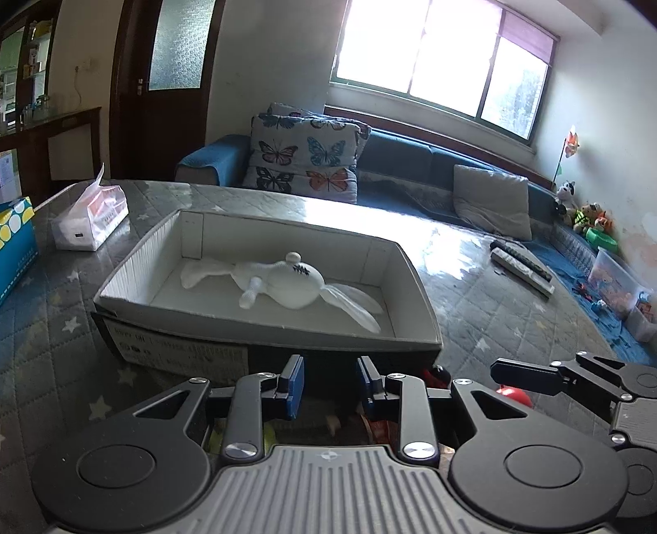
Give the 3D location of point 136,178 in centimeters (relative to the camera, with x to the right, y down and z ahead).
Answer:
(-156.0, -74.4, 206.8)

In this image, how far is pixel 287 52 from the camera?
1.574 meters

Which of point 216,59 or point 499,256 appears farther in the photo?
point 216,59

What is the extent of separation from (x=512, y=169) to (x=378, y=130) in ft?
4.222

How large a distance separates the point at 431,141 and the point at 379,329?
2242mm

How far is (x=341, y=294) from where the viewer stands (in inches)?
11.93

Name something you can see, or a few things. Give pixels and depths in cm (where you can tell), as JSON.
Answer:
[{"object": "blue dotted box", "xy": [13, 247]}, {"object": "white rabbit plush", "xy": [295, 284], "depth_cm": 30.2}, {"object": "star-patterned tabletop", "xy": [493, 313], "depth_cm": 40.3}, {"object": "open box", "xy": [122, 271], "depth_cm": 22.3}, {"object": "tissue pack", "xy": [92, 220], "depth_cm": 33.3}]

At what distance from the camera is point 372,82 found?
229.8 centimetres

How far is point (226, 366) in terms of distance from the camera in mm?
207

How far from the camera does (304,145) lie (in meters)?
1.547

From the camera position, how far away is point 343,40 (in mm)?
2101

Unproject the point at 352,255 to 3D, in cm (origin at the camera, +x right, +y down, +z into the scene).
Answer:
(2.9, -1.4, 38.0)

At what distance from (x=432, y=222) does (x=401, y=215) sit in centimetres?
7.8

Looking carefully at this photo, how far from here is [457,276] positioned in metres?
0.470

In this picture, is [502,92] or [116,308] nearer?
[116,308]

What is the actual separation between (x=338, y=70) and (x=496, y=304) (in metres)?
2.532

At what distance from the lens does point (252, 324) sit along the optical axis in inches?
7.81

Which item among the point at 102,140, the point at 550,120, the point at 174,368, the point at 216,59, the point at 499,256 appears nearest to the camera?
the point at 174,368
